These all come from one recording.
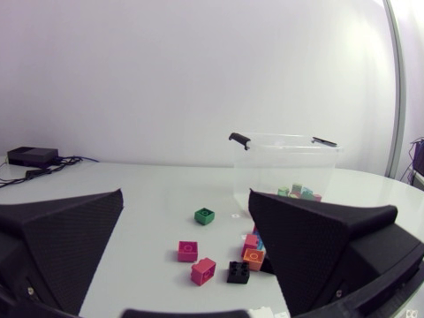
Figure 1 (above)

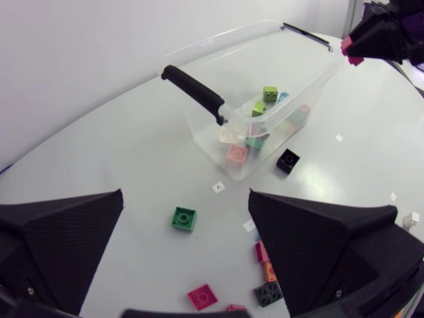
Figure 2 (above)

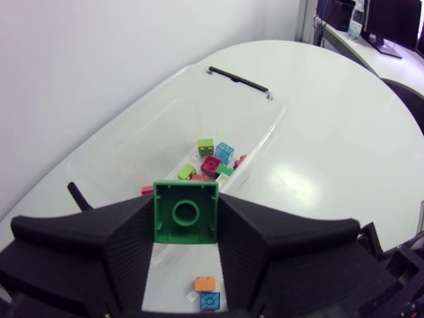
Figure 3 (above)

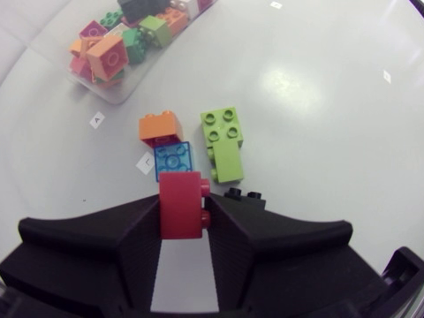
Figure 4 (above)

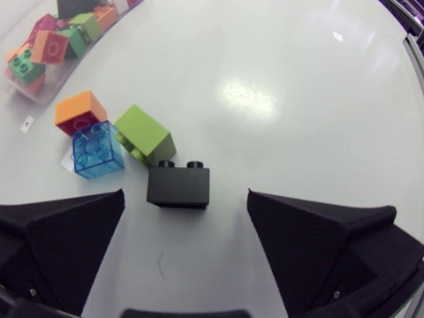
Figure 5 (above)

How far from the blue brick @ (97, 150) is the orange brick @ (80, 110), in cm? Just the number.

3.1

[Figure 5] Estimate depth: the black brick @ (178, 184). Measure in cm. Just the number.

9.9

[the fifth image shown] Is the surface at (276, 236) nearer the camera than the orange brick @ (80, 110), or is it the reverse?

surface at (276, 236)

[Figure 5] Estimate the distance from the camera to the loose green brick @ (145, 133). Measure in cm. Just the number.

10.7

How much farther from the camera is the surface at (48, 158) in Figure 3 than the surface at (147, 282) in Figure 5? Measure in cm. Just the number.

29.8

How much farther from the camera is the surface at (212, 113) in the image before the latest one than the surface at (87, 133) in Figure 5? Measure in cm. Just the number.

4.7

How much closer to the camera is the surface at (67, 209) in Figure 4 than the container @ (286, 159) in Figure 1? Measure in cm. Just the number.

23.5

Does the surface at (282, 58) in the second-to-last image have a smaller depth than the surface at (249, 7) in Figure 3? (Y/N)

Y

